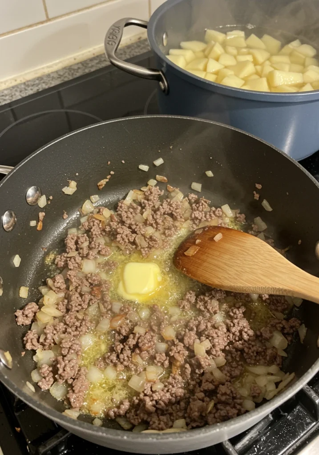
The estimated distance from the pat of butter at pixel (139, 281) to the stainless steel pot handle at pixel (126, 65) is one hundred ninety-five millimetres.
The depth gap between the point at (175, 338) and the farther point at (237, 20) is one hundred twenty-four millimetres.
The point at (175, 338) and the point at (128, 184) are one hundred seventy-three millimetres apart.
